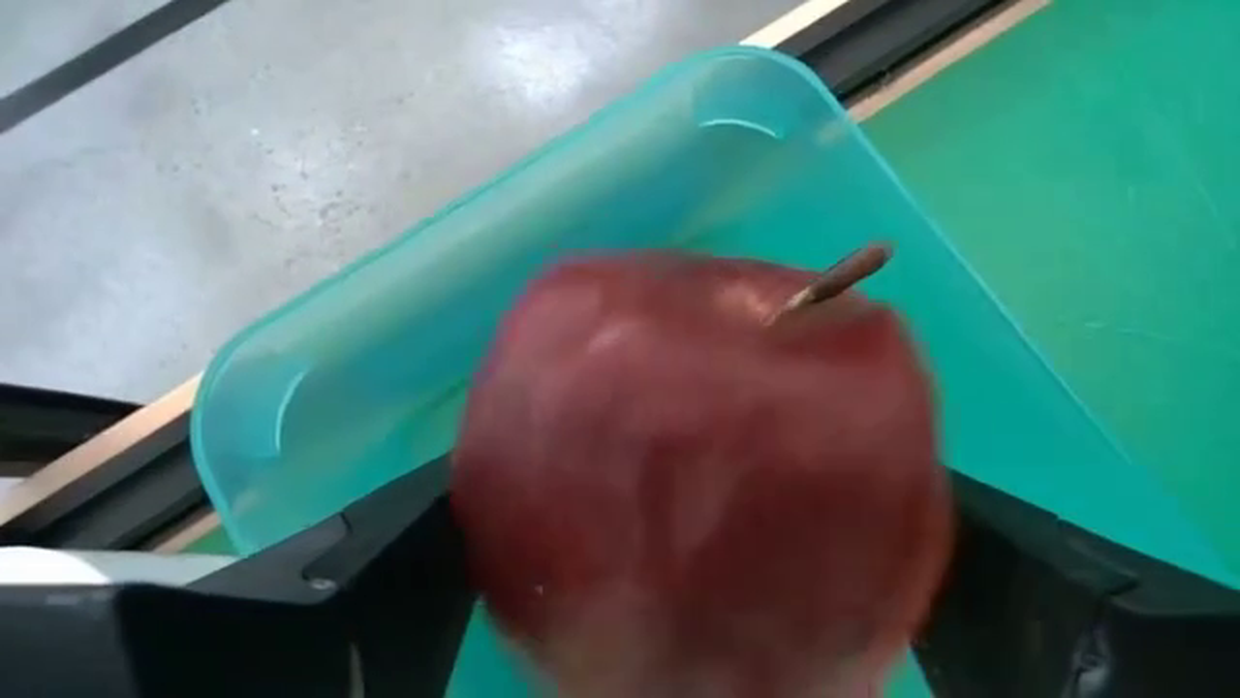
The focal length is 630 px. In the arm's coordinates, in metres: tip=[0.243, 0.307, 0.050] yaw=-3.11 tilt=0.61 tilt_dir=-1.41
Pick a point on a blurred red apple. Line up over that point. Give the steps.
Blurred red apple: pixel (708, 475)
Going straight down, the gripper lands at: (683, 464)
Error right in the picture ≈ 0.004 m
Error up in the picture ≈ -0.005 m
Picture right, in the arm's axes = (cos(yaw), sin(yaw)) = (cos(-3.11), sin(-3.11)) = (-1.000, -0.032)
Picture up, in the arm's axes = (-sin(yaw), cos(yaw)) = (0.032, -1.000)
Move = error right × picture right + error up × picture up = 0.004 × (-1.000, -0.032) + (-0.005) × (0.032, -1.000) = (-0.004, 0.005) m
New position = tip + move = (0.243, 0.307) + (-0.004, 0.005) = (0.239, 0.312) m
Length of the move = √((-0.004)² + 0.005²) = 0.006 m
Already lined up (within 0.02 m)? 0.006 < 0.02, so yes
